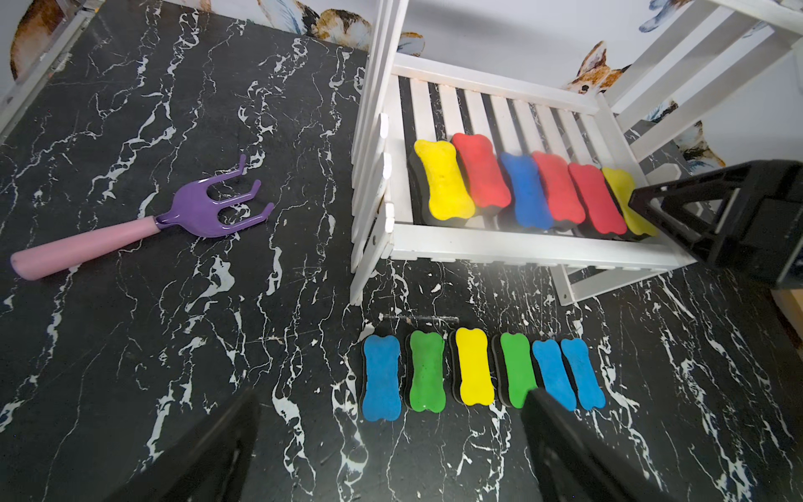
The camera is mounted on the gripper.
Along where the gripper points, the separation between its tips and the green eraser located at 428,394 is 12.0 cm.
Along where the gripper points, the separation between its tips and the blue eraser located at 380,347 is 14.5 cm.
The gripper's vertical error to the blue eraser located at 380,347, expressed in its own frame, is 12.4 cm down.
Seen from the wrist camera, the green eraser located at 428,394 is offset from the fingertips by 3.4 cm to the right.
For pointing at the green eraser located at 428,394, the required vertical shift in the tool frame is down.
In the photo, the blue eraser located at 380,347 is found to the left of the gripper.
